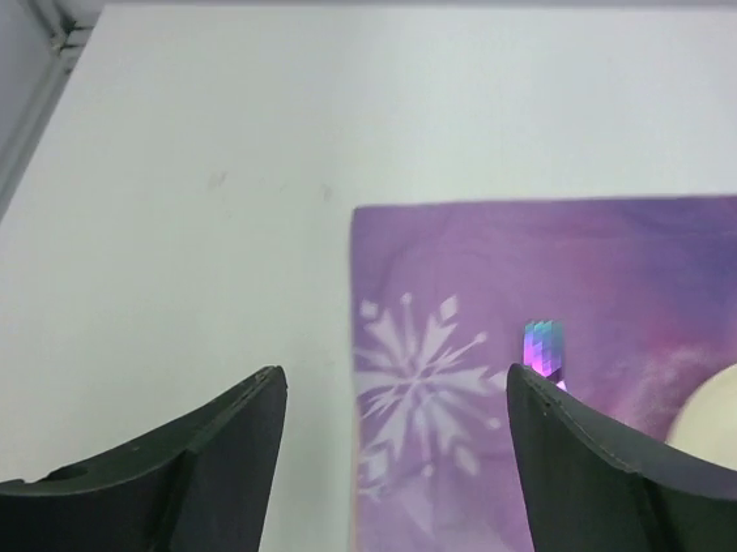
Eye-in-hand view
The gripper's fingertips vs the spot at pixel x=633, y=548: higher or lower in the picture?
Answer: higher
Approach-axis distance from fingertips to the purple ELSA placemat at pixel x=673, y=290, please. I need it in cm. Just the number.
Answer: 16.2
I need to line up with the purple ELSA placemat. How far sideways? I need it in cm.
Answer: right 19.5
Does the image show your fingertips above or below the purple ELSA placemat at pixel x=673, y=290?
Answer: below
